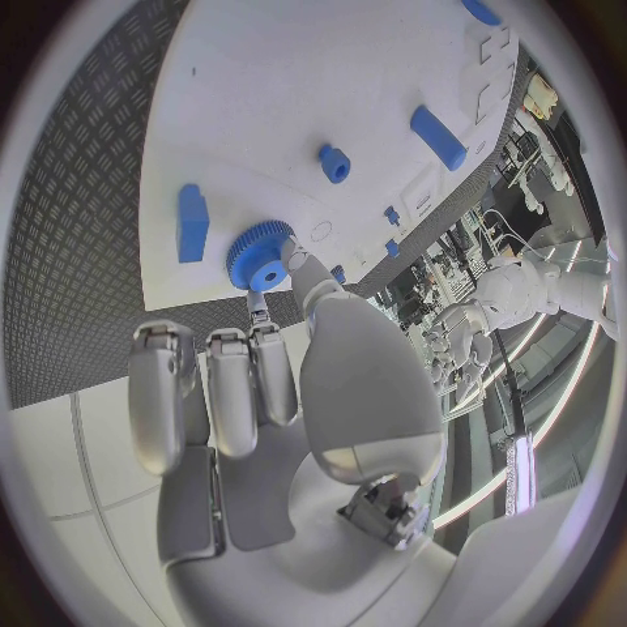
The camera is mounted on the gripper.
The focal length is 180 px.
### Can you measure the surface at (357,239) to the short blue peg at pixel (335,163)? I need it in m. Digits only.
0.156

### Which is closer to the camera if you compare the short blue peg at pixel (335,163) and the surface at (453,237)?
short blue peg at pixel (335,163)

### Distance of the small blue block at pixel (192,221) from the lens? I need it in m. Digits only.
0.060

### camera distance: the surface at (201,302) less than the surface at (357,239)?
yes

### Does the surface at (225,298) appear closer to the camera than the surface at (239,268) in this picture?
no

